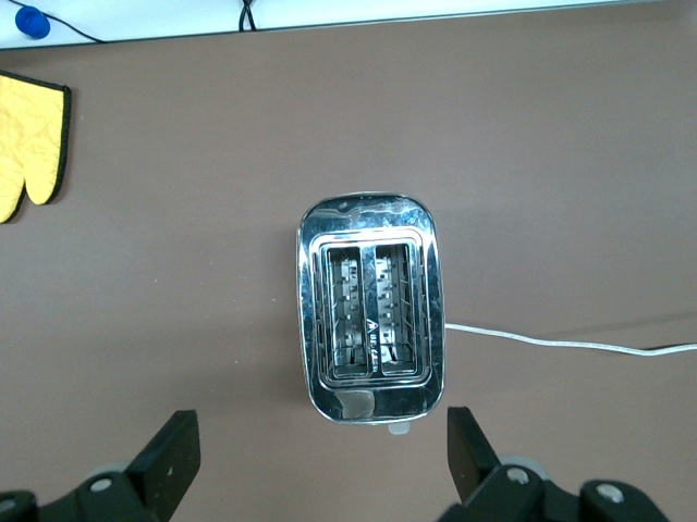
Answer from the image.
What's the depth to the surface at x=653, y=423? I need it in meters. 0.623 meters.
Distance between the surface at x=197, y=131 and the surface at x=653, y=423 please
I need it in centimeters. 81.8 centimeters.
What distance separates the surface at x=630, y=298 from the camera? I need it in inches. 24.6 inches.
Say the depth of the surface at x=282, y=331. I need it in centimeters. 63.7 centimeters.
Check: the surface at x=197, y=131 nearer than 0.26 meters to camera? No.
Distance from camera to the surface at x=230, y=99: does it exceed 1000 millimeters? No.
